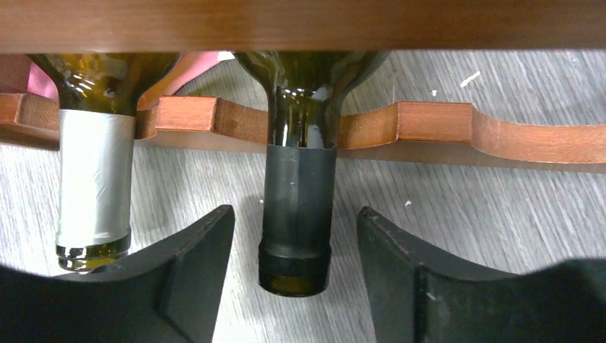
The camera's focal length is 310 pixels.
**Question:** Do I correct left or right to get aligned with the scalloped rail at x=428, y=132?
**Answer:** right

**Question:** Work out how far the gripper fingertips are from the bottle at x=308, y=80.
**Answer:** 6.6 cm

